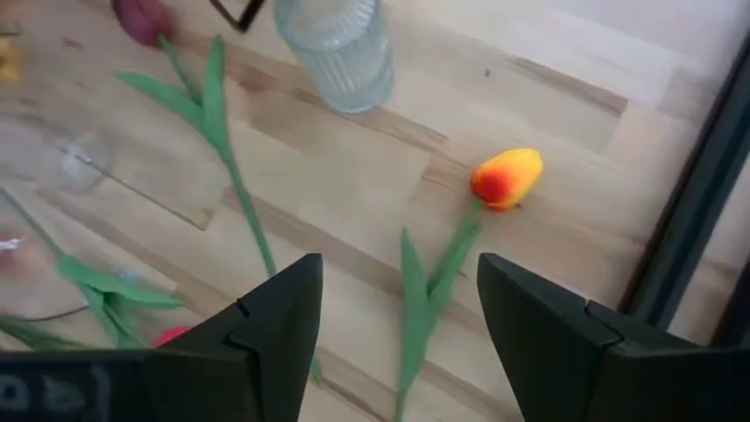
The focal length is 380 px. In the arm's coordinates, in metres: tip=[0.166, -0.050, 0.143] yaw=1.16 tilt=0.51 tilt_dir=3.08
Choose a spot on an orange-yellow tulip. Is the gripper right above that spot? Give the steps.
Orange-yellow tulip: pixel (508, 176)
Going straight down, the gripper lands at: (431, 261)
Error right in the picture: about 0.049 m
Error up in the picture: about 0.054 m
Picture right, in the arm's axes = (cos(yaw), sin(yaw)) = (cos(1.16), sin(1.16)) = (0.399, 0.917)
Picture up, in the arm's axes = (-sin(yaw), cos(yaw)) = (-0.917, 0.399)
Move = error right * picture right + error up * picture up = 0.049 * (0.399, 0.917) + 0.054 * (-0.917, 0.399) = (-0.030, 0.066) m
Goal = tip + move = (0.166, -0.050) + (-0.030, 0.066) = (0.136, 0.016) m
Distance to move = sqrt((-0.030)^2 + 0.066^2) = 0.072 m
Lined up (within 0.02 m)? 0.072 >= 0.02, so no
